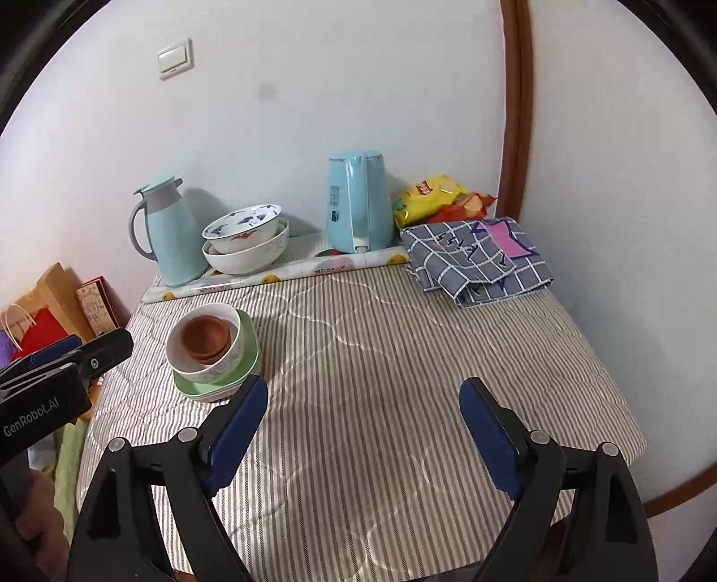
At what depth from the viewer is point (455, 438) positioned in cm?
28.1

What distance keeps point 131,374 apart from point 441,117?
2.790ft

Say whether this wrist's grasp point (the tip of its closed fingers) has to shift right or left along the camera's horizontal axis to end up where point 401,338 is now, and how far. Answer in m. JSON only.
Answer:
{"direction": "right", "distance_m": 0.054}

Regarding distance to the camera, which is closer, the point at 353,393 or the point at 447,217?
the point at 353,393

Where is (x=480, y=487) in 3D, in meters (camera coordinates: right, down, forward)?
(0.126, 0.199, 0.234)

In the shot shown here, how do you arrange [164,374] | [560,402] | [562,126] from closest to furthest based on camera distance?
1. [560,402]
2. [164,374]
3. [562,126]

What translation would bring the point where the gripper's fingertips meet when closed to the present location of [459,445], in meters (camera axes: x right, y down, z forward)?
(0.107, 0.124, 0.145)

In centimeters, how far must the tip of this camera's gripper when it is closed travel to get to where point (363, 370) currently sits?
24.1

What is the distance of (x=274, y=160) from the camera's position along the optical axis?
54.2 centimetres

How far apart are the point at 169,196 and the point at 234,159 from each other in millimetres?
173

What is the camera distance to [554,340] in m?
0.376

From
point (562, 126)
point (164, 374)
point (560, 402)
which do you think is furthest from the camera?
point (562, 126)

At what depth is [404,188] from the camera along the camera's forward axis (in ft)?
2.100

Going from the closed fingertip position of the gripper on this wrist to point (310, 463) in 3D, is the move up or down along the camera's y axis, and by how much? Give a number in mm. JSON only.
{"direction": "down", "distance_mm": 141}

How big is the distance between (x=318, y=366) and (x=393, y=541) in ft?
0.812

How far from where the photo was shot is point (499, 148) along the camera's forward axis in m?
0.592

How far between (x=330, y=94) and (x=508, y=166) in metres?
0.486

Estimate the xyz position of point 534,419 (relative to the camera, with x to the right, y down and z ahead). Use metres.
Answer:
(0.219, 0.147, 0.283)

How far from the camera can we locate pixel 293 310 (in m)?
0.458

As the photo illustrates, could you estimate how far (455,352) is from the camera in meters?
0.375

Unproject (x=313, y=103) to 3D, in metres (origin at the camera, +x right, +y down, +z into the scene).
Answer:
(-0.109, -0.436, 0.475)

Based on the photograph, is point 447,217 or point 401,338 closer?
point 401,338

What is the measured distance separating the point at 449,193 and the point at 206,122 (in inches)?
22.58

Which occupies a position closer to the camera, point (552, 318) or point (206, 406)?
point (206, 406)

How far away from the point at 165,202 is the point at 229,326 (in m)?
0.336

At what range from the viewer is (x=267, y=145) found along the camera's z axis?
51.6cm

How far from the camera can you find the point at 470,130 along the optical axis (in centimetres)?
55.8
